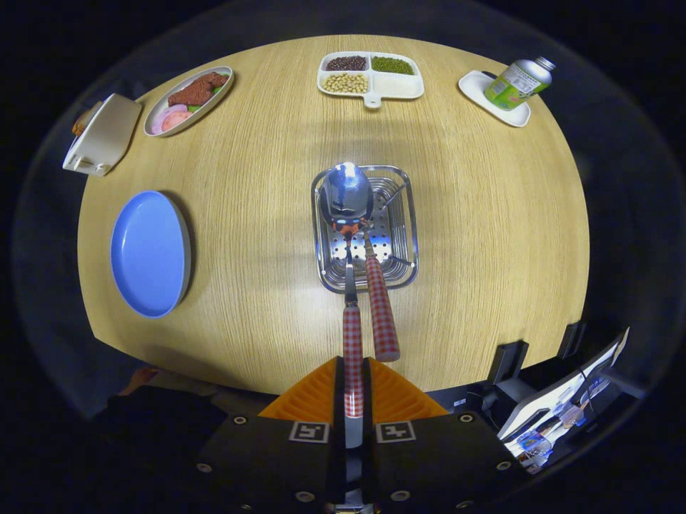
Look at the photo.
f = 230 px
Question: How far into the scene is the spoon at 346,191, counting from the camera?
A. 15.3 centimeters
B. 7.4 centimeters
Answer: A. 15.3 centimeters

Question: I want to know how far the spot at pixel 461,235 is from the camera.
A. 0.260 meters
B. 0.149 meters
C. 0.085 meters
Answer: A. 0.260 meters

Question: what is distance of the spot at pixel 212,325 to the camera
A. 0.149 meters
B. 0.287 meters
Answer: B. 0.287 meters

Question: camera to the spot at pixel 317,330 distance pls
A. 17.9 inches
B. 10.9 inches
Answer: B. 10.9 inches

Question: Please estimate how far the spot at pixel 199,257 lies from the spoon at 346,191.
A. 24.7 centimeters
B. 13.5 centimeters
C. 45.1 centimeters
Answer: A. 24.7 centimeters

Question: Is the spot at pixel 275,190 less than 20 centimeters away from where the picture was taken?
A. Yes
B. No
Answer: B. No

